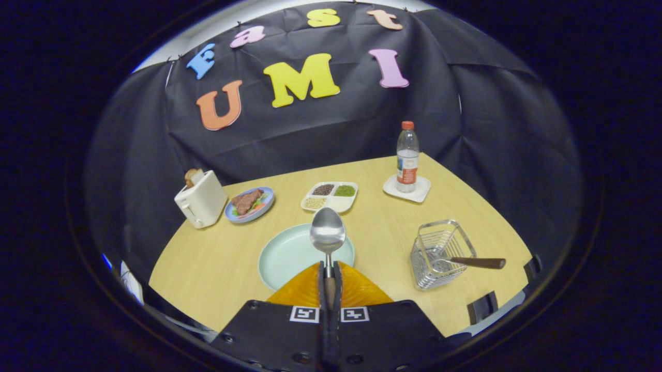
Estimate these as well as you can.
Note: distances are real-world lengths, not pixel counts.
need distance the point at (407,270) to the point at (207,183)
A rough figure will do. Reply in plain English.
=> I get 664 millimetres.
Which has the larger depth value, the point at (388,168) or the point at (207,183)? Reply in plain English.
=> Looks like the point at (388,168).
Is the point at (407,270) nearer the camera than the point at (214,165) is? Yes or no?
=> Yes
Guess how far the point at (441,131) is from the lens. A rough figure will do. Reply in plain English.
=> The camera is 770 millimetres from the point at (441,131).
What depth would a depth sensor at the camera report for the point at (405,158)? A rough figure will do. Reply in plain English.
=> I'd say 413 millimetres.
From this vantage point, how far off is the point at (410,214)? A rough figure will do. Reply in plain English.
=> 391 millimetres, roughly.
